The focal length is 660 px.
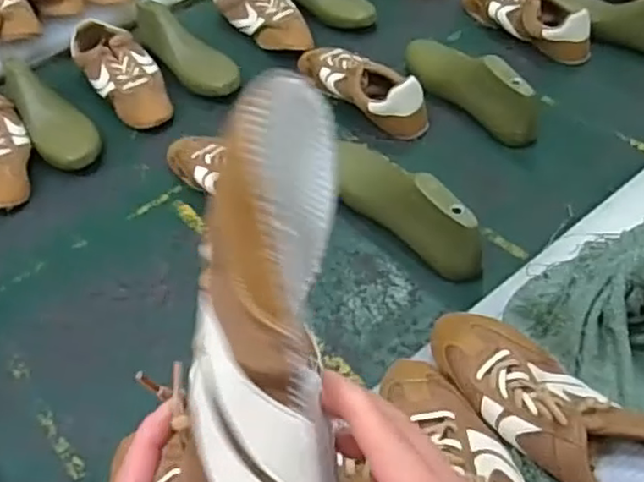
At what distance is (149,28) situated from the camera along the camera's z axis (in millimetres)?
1110

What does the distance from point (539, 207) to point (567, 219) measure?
3.9 centimetres

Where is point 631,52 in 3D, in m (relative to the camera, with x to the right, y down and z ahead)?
(0.505, -0.308, 1.049)

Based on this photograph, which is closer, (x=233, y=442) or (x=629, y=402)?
(x=233, y=442)

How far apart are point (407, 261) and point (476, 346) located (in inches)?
7.77

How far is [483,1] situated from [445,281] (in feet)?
1.932

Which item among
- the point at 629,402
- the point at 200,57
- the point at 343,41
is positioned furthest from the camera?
the point at 343,41

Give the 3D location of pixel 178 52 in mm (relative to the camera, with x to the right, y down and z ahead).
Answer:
(-226, -300, 1037)

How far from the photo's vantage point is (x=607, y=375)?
0.604 meters

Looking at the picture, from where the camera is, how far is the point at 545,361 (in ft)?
1.980

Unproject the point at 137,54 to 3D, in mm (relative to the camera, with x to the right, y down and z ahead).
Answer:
(-290, -294, 1031)

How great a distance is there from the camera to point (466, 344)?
0.618 metres

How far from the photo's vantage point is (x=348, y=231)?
0.816m

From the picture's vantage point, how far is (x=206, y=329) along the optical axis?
0.851ft

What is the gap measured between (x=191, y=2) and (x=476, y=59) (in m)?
0.598

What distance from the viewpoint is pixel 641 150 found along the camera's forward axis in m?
0.880

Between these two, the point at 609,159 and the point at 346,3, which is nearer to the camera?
the point at 609,159

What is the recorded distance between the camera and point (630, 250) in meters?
0.602

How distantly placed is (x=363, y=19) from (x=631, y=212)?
579 mm

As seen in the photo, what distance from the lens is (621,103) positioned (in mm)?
962

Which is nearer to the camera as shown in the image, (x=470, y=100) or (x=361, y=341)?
(x=361, y=341)

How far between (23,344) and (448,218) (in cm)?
50.2

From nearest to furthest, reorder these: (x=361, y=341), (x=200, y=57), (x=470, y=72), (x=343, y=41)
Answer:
(x=361, y=341) < (x=470, y=72) < (x=200, y=57) < (x=343, y=41)
